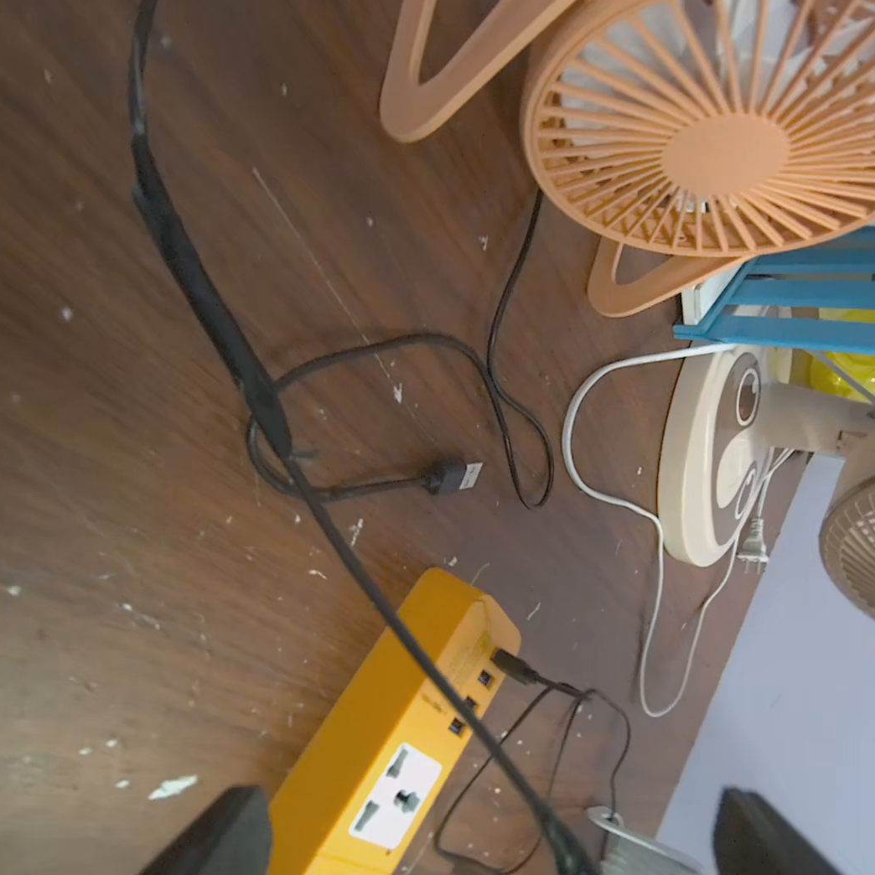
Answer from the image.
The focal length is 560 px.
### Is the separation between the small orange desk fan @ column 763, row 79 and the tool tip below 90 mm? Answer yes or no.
no

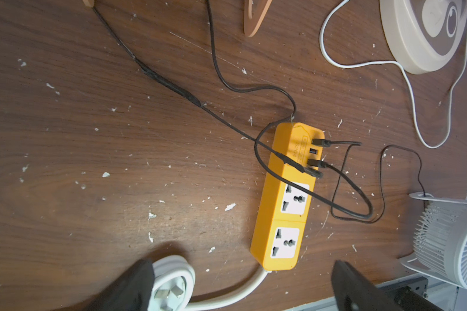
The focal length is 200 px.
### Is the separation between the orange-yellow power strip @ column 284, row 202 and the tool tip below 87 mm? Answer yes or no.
no

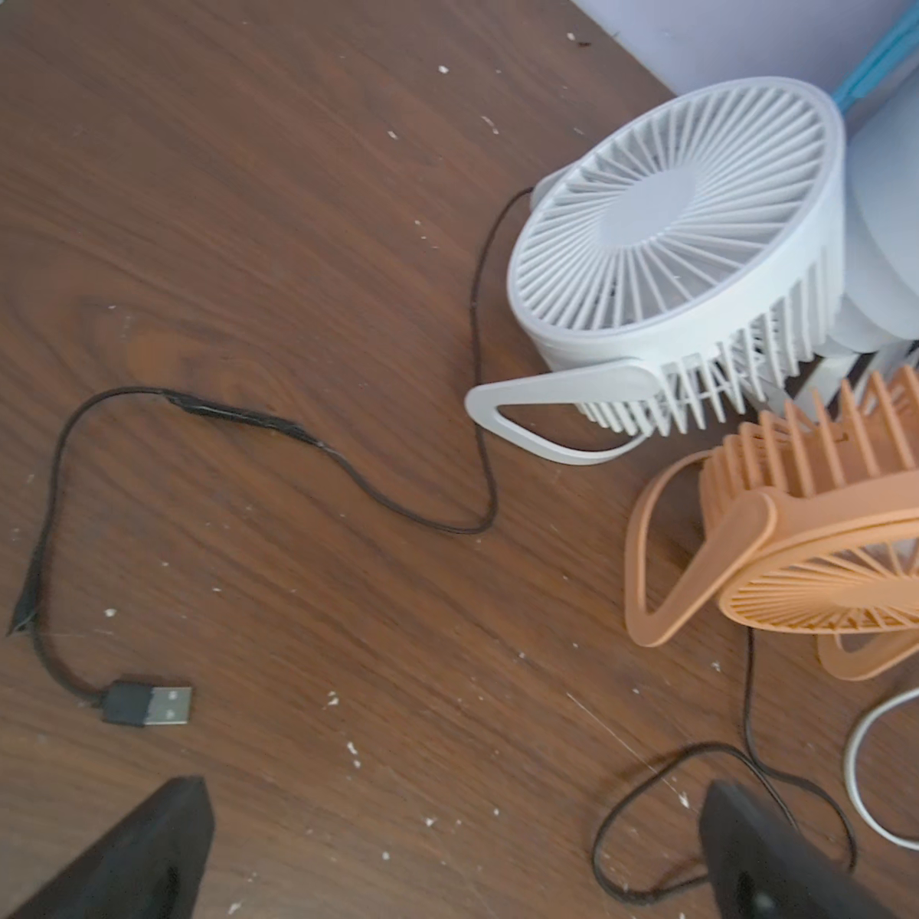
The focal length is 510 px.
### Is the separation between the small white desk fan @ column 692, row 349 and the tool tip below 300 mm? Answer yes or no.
yes

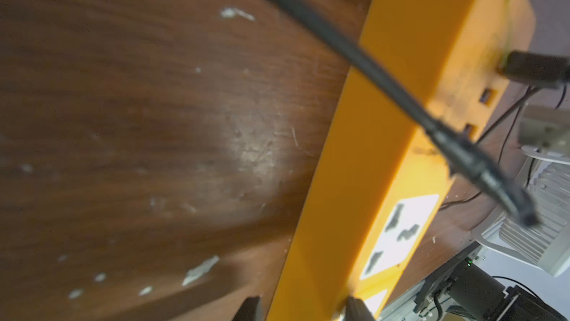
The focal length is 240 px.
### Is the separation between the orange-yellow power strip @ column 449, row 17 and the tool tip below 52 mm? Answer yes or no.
no

